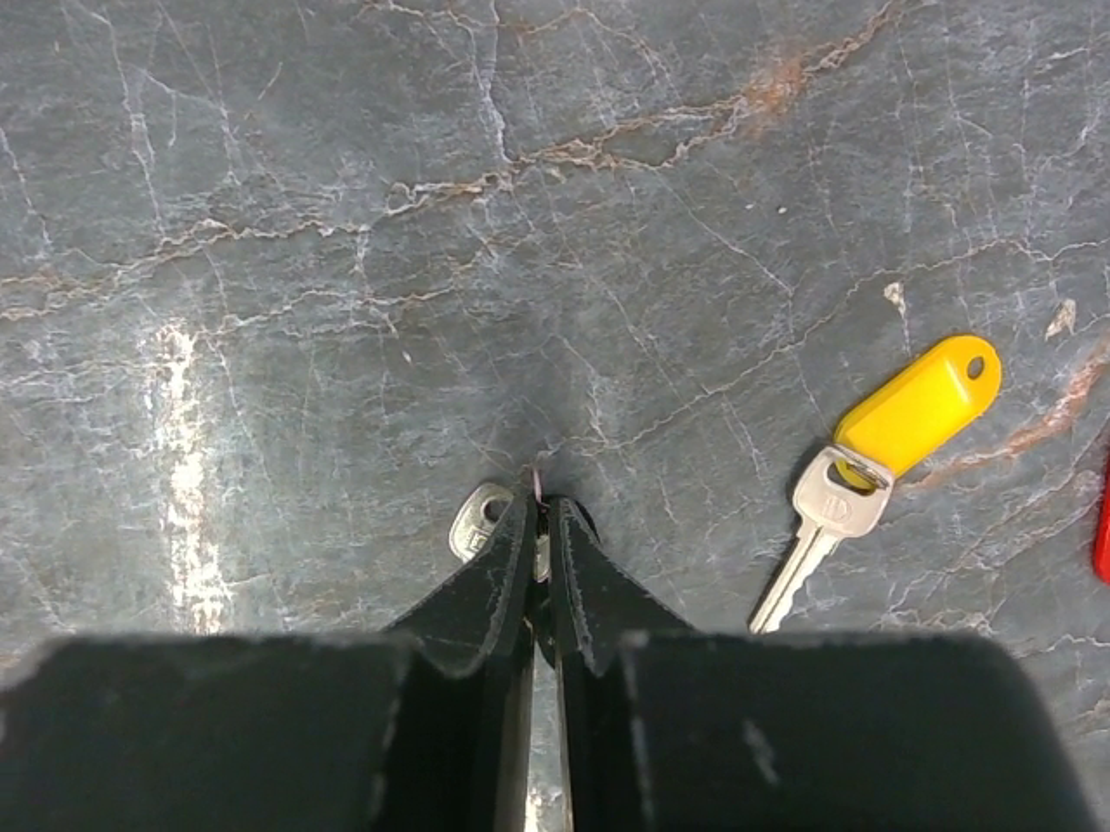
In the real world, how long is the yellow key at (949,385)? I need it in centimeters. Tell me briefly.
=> 4.2 cm, roughly.
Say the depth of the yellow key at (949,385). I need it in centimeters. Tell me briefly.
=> 16.5 cm from the camera.
